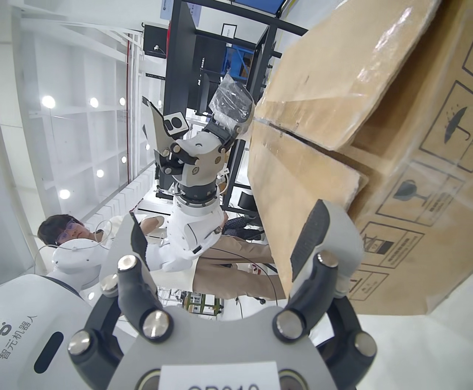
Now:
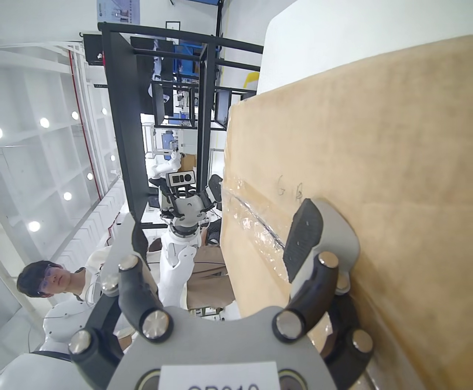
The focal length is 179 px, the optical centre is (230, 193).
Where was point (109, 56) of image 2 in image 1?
[175, 28]
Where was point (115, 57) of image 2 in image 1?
[179, 31]
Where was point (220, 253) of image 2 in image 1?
[235, 244]
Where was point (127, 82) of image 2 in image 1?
[182, 58]
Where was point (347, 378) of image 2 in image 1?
on the gripper
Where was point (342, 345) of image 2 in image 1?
on the gripper
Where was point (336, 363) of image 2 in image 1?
on the gripper
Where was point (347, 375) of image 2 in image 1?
on the gripper
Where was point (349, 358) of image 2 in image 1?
on the gripper
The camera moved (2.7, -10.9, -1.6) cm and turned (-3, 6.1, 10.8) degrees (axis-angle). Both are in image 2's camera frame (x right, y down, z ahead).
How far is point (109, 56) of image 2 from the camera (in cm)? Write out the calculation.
In image 1: (175, 28)
Lens distortion: too large to triangulate
Estimated depth ≈ 52.7 cm
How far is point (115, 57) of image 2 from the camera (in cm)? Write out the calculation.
In image 1: (179, 31)
Lens distortion: too large to triangulate
Estimated depth ≈ 56.1 cm
